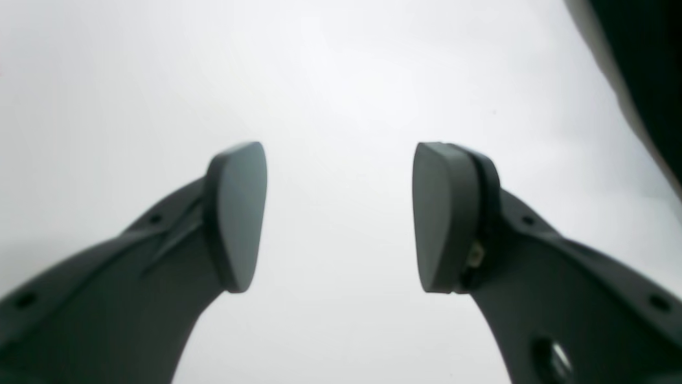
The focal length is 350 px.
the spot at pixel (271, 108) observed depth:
21.5cm.
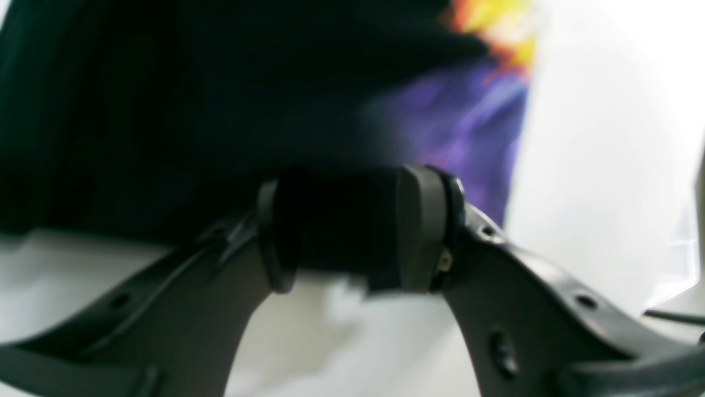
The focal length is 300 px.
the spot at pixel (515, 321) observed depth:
6.8cm.
